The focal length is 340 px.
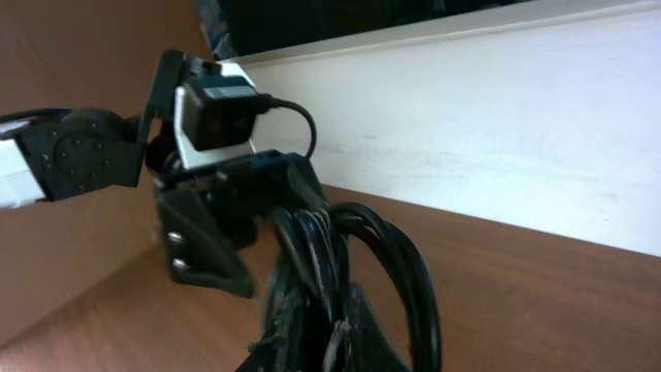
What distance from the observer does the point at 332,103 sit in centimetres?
81.1

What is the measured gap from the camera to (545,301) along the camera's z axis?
1.651 ft

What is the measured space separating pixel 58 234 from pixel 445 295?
88.5 centimetres

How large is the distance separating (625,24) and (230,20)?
3.185 ft

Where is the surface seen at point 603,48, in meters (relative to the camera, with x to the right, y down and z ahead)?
(0.359, -0.178, 0.432)

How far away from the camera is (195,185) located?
224 millimetres

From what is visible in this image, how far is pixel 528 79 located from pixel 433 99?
164mm

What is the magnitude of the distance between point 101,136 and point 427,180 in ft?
2.06

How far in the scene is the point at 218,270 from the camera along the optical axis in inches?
7.47

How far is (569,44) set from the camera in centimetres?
45.4

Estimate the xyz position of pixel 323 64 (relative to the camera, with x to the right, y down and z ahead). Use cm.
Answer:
(-0.9, -27.3, 76.3)

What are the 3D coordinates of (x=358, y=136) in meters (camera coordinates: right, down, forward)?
(0.075, -0.115, 0.812)

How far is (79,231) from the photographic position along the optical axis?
83.2 centimetres

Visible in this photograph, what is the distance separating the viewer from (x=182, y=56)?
27.0cm

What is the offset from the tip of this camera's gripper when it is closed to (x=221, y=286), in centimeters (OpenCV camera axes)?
(-6.1, 2.4, 9.8)

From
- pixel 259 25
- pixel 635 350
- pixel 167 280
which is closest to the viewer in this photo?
pixel 635 350

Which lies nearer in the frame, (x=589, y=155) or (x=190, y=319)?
(x=589, y=155)

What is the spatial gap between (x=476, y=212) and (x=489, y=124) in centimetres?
20.1

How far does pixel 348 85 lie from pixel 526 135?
14.61 inches

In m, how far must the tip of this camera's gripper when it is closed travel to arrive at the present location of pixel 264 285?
0.65

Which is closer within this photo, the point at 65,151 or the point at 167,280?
the point at 65,151

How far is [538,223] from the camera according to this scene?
620mm

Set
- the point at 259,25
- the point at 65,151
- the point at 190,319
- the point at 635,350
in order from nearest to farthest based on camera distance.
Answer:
the point at 65,151 → the point at 635,350 → the point at 190,319 → the point at 259,25

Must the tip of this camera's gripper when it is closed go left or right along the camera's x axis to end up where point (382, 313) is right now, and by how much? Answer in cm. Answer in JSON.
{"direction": "right", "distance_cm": 9.3}

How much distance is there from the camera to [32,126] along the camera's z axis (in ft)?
0.78

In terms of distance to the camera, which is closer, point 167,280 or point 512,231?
point 512,231

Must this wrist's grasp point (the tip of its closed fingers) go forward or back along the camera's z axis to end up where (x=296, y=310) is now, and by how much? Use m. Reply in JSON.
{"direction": "back", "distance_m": 0.021}
